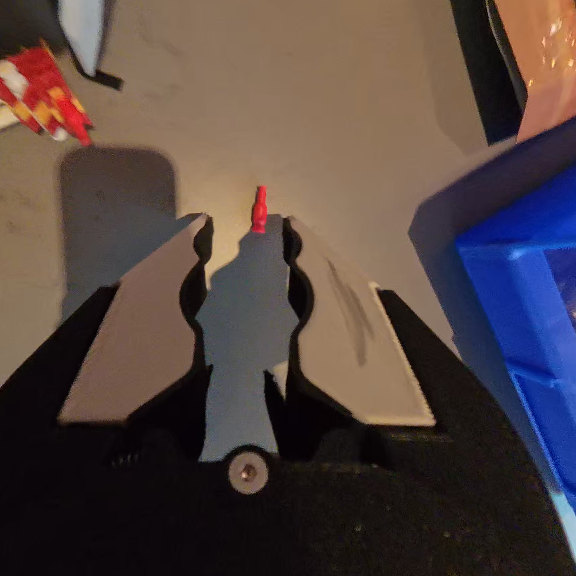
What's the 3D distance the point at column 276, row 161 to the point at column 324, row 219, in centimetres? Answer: ~4 cm
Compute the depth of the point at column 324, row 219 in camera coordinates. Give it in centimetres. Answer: ~17 cm
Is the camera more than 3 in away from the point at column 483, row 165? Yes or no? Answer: Yes
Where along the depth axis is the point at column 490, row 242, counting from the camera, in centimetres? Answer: ~16 cm
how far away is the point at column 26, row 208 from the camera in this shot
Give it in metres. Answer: ~0.13 m
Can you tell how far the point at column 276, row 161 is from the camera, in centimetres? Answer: ~16 cm
